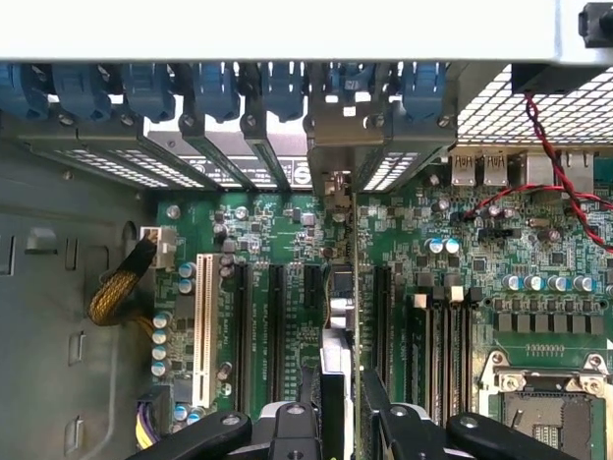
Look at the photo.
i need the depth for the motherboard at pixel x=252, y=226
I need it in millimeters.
232 millimeters
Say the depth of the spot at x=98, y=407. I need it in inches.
7 inches
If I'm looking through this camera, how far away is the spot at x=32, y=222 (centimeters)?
14 centimeters
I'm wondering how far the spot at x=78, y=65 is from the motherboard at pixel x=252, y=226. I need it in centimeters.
13 centimeters
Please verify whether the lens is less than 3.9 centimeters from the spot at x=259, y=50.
no
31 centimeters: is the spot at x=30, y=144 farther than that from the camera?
no
